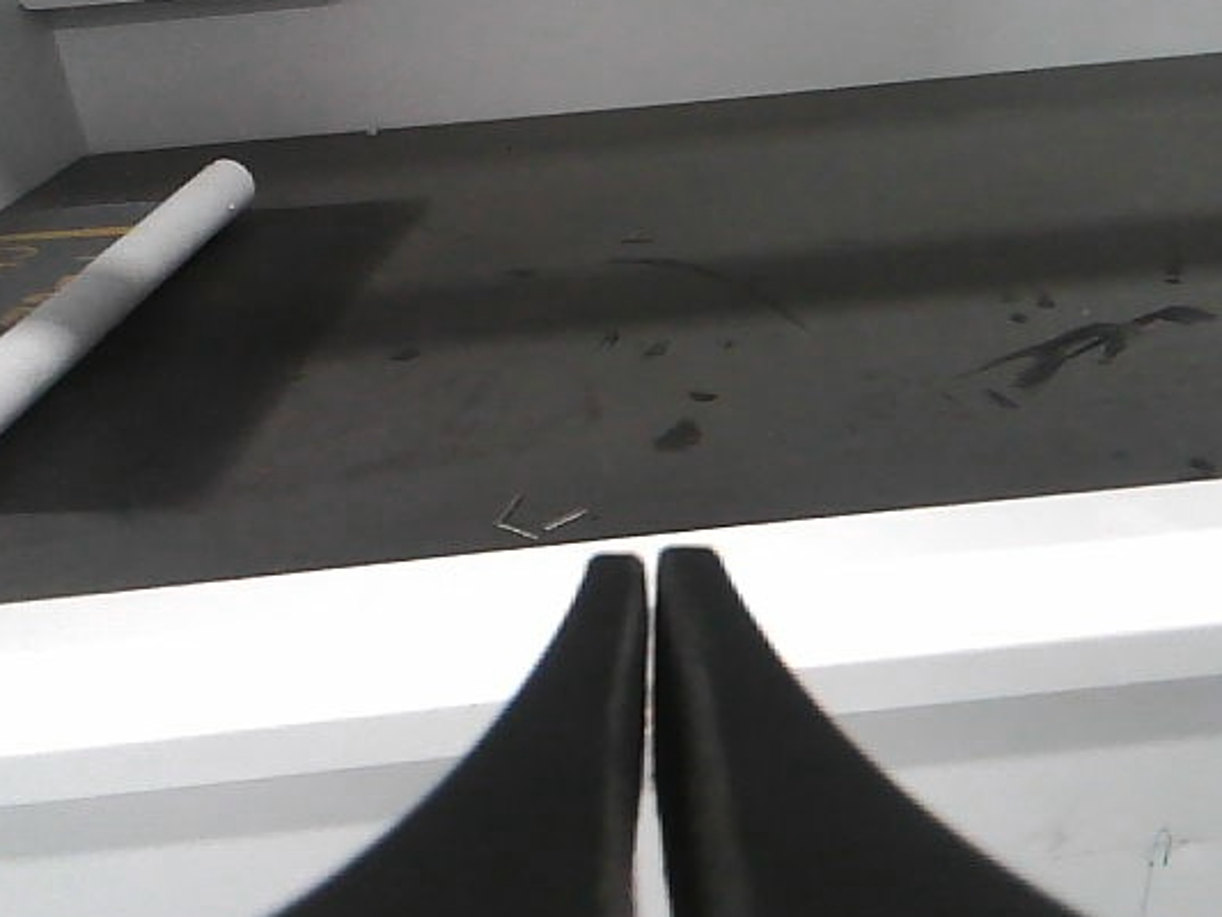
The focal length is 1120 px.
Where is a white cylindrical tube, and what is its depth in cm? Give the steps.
Pixel: (30, 356)
Endpoints: (60, 290), (102, 335)
Size in the image = √((102 - 60)² + (335 - 290)²) = 62 px
Real size ≈ 3.0 cm
Depth = focal length · real size / size in the image = 1120 · 3.0 / 62 = 54.2 cm
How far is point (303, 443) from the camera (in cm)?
48.2
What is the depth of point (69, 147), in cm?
99.6
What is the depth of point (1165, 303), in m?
0.55
